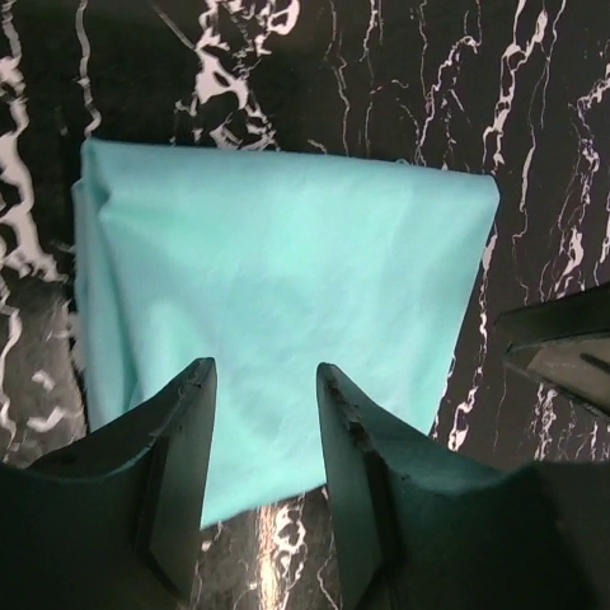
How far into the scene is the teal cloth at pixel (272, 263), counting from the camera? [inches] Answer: roughly 9.9 inches
